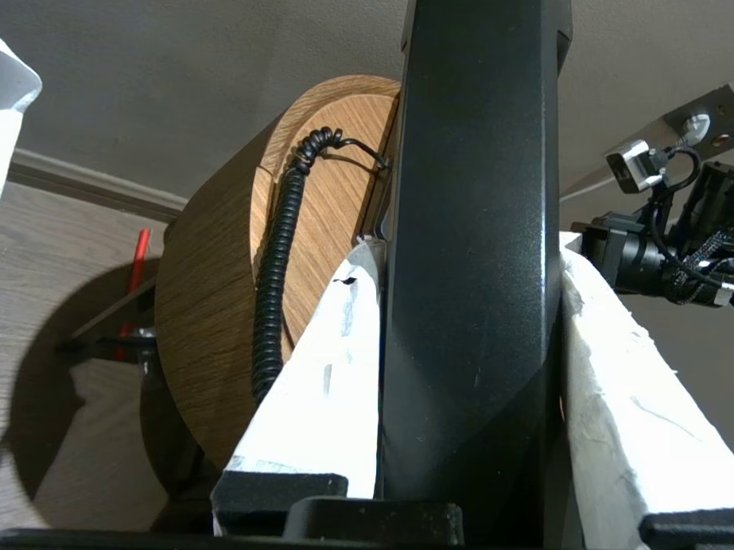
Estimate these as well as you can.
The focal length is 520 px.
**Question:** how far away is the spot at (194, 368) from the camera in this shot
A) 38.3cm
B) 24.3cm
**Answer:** A

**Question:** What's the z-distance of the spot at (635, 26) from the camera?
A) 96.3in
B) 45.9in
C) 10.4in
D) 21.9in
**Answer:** D

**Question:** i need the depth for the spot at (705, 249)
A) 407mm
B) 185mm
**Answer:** A

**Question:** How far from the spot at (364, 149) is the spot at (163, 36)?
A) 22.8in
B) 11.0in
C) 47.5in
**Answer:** B

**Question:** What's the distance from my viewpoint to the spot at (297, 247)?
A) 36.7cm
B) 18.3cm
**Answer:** A

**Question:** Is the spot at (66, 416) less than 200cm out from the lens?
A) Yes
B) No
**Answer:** A

